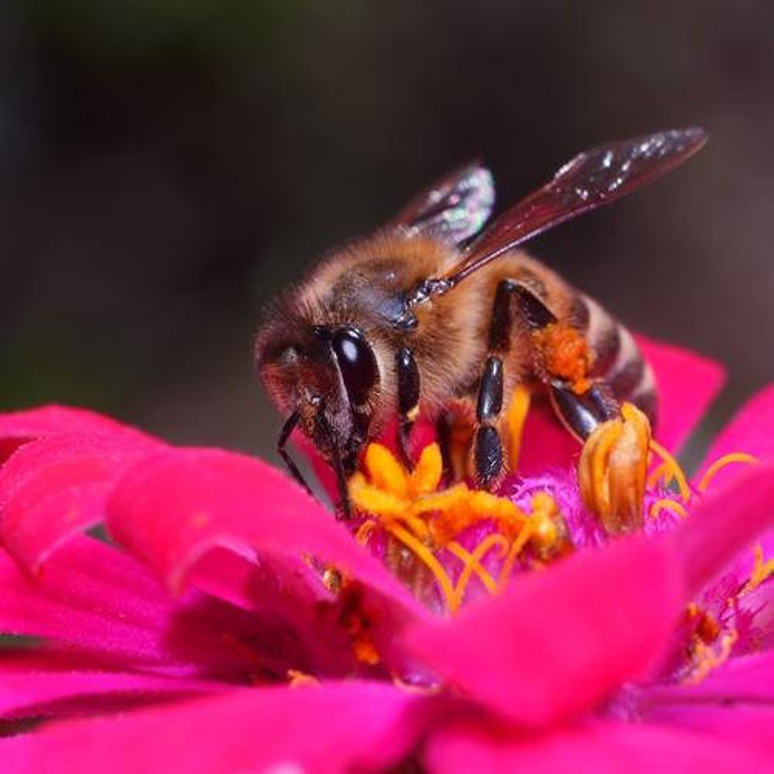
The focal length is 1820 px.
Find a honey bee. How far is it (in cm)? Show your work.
Position in the image: (460, 321)
Opposite edges: (280, 407), (705, 141)
Span in the image = sqrt((705 - 280)^2 + (407 - 141)^2) = 501 px
Real span ≈ 1.3 cm
Depth = focal length * real span / span in the image = 1820 * 1.3 / 501 = 4.7 cm
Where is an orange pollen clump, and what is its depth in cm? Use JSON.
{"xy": [565, 353], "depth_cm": 4.7}
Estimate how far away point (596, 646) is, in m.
0.032
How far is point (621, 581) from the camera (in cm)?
3.2
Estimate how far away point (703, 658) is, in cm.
3.8
